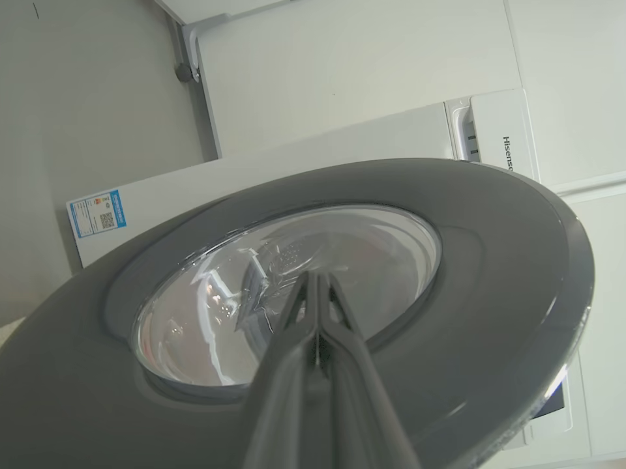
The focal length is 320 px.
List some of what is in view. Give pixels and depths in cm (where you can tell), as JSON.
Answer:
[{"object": "blue sticker", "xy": [97, 212], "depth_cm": 56.6}, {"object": "washing machine", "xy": [270, 165]}]

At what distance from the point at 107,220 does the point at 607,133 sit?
1324mm

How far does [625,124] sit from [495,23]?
1.625 ft

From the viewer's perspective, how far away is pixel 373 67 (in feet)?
3.35

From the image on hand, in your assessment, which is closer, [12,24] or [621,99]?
[12,24]

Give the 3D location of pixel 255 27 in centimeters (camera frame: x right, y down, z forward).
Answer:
(-19.0, -68.5, 107.7)

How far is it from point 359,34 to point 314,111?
0.28 metres

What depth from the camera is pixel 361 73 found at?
1028mm

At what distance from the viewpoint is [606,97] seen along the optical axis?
914 mm

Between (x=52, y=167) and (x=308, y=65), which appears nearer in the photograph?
(x=52, y=167)

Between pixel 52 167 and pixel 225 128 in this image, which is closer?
pixel 52 167

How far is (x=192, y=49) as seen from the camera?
1.09 metres

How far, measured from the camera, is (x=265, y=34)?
1073 millimetres

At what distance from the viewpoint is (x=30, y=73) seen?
0.50 meters

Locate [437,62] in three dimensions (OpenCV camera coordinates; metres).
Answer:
(0.384, -0.532, 0.988)

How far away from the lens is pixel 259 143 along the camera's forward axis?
3.582 ft

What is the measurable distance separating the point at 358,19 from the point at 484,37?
0.39 m

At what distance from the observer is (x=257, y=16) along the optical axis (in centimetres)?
107.5
